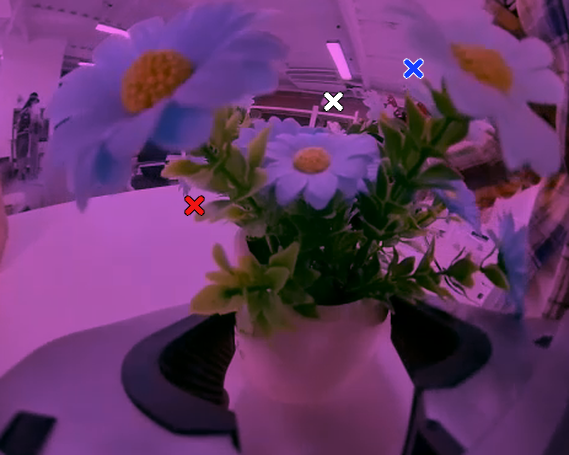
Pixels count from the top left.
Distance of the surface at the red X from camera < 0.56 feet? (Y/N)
N
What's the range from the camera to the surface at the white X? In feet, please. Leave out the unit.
12.7
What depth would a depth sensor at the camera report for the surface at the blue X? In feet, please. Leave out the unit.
6.8
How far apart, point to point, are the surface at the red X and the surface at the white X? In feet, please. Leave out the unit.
16.0
